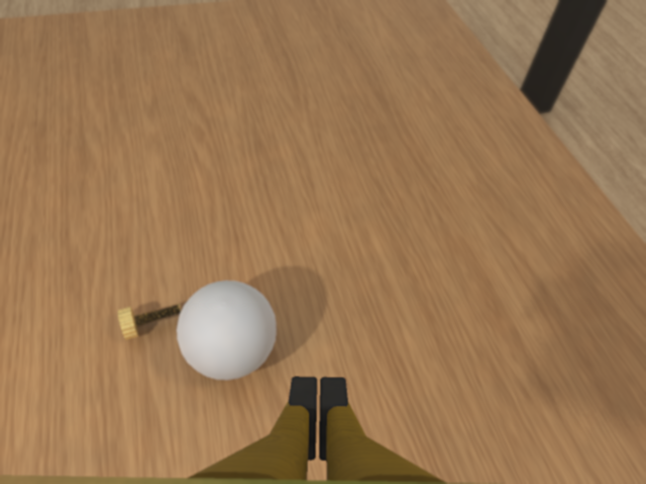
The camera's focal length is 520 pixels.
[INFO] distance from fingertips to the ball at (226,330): 12.4cm.
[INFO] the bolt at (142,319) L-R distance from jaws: Left 11.0cm.
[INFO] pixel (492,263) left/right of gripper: Right.
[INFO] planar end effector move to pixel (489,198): Right 13.6cm; up 4.3cm.
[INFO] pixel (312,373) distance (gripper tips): 16.1cm.
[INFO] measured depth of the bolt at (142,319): 32.1cm.
